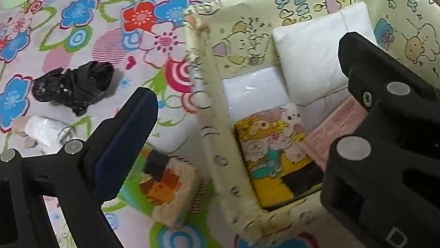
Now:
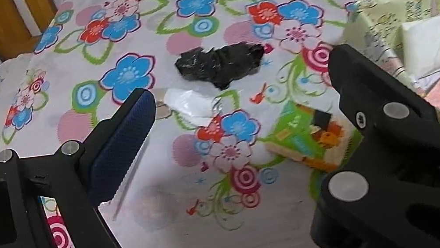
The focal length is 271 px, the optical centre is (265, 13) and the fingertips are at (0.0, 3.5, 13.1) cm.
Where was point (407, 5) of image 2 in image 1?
[277, 3]
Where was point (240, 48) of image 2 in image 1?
[85, 70]
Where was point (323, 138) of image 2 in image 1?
[154, 191]
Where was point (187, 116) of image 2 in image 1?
[46, 148]
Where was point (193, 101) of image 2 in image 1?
[47, 131]
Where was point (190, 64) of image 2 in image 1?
[39, 92]
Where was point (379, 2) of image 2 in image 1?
[225, 5]
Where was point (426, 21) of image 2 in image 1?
[315, 22]
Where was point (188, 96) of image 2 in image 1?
[44, 126]
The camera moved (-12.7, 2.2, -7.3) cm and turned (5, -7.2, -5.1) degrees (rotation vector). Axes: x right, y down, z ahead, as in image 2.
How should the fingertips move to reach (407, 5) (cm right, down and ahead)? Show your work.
Same point in image 1: (277, 3)
Lens distortion: too large to triangulate
Depth by eye ≈ 28.2 cm
Right of the camera ≈ 16.3 cm
Down from the camera ≈ -0.9 cm
Offset = (right, down, depth) - fingertips = (16.3, -0.9, 28.2) - (0.0, 3.5, 13.1) = (16.3, -4.4, 15.1) cm
Between the fingers? no
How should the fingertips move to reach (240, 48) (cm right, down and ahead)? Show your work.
Same point in image 1: (85, 70)
Lens distortion: too large to triangulate
Depth by eye ≈ 31.1 cm
Right of the camera = (x - centre x) · depth / focal length = (240 - 265) · 31.1 / 271 = -2.9 cm
Down from the camera = (y - centre y) · depth / focal length = (48 - 13) · 31.1 / 271 = 4.0 cm
Offset = (right, down, depth) - fingertips = (-2.9, 4.0, 31.1) - (0.0, 3.5, 13.1) = (-2.9, 0.5, 18.0) cm
Between the fingers? no
